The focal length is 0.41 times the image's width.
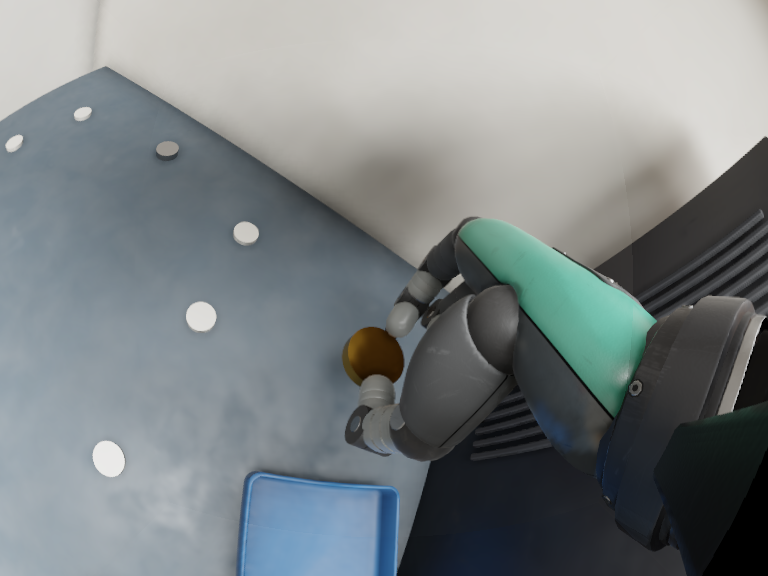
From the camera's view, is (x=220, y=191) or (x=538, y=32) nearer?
(x=538, y=32)

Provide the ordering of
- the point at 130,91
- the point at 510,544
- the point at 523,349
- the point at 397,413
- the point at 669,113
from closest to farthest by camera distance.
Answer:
the point at 523,349, the point at 397,413, the point at 510,544, the point at 669,113, the point at 130,91

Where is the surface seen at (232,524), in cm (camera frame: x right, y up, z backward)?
(-11.1, -17.3, -16.8)

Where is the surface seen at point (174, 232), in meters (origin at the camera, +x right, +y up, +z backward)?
(-0.200, 0.053, -0.255)

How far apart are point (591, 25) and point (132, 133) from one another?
0.494 meters

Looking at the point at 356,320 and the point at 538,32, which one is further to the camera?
the point at 356,320

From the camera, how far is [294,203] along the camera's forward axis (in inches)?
13.94

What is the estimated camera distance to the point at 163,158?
27.7 centimetres

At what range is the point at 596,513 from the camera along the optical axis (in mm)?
117

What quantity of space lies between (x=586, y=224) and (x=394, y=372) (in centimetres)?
26.0

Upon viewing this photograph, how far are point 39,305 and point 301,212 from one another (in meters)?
0.295

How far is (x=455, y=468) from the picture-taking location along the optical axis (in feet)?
0.799

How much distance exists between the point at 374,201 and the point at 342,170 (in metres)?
0.052

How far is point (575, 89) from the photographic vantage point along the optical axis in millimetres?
204

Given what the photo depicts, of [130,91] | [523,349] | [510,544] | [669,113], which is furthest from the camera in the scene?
[130,91]

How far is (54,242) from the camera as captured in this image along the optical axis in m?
0.175

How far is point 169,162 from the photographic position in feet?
0.931

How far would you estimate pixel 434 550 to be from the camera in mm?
192

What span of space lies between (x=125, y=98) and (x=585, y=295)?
21.11 inches

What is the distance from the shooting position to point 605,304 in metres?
0.068

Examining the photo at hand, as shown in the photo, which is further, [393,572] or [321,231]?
[321,231]

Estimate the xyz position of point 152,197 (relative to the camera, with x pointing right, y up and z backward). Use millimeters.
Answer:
(-237, 93, -255)

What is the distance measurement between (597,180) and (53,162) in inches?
22.99
